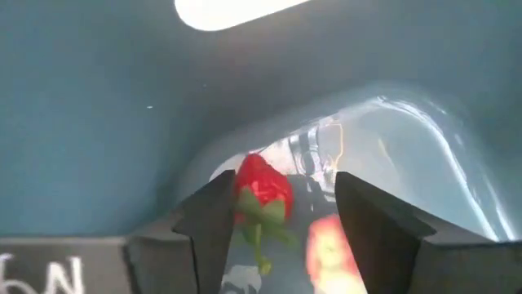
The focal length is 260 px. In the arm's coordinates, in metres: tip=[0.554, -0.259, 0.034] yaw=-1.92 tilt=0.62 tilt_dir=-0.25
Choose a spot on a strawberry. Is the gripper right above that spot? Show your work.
Strawberry: at (263, 193)
Spot straight below the gripper: (285, 190)
Offset right in the image ≈ -0.010 m
Offset up in the image ≈ -0.002 m
Image right, in the arm's axes = (cos(yaw), sin(yaw)) = (cos(-1.92), sin(-1.92)) = (-0.342, -0.940)
Image up, in the arm's axes = (-sin(yaw), cos(yaw)) = (0.940, -0.342)
Move = offset right * image right + offset up * image up = -0.010 * (-0.342, -0.940) + (-0.002) * (0.940, -0.342) = (0.002, 0.010) m
New position = tip + move = (0.554, -0.259) + (0.002, 0.010) = (0.556, -0.249) m
Length of the move = sqrt(0.002^2 + 0.010^2) = 0.010 m
Lined up (within 0.02 m)? 0.010 < 0.02, so yes
